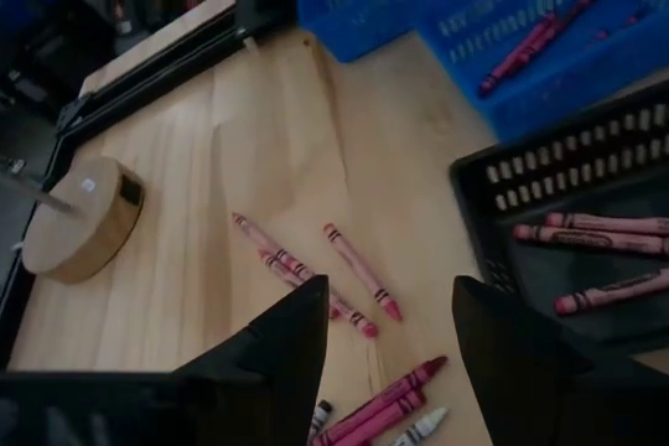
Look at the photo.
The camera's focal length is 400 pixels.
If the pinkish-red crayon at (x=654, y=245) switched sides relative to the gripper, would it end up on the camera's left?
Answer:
Yes
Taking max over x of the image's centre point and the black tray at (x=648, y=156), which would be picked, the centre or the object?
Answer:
The object
